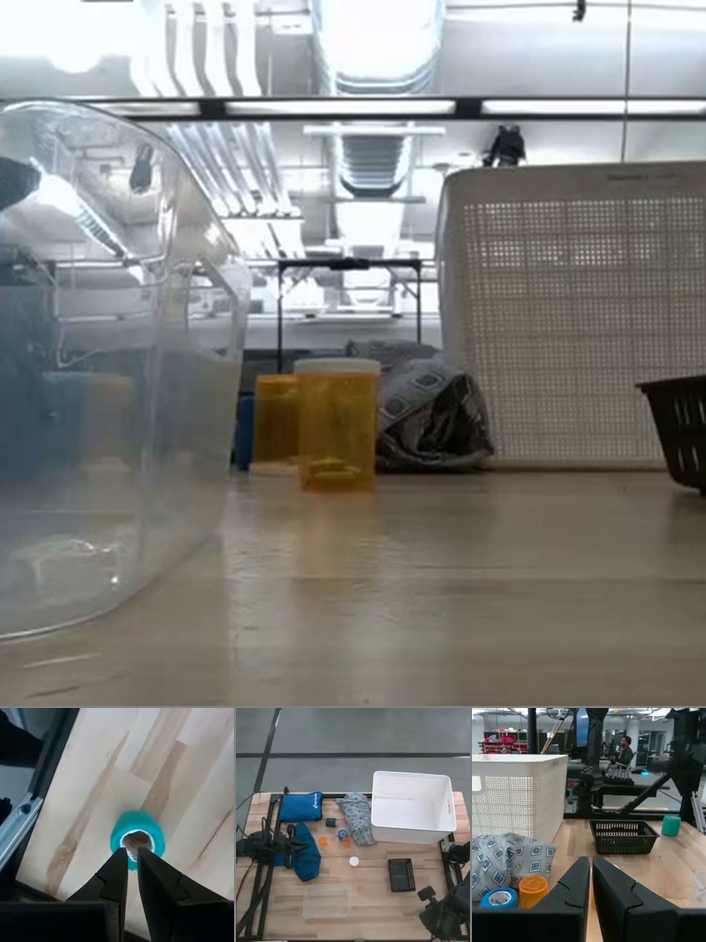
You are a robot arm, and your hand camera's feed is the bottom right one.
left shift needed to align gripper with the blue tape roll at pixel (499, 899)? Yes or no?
yes
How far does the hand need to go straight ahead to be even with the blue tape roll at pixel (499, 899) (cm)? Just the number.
14.5
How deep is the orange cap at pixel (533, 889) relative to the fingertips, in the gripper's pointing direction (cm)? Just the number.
14.6
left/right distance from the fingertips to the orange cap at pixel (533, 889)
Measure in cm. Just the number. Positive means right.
-6.4
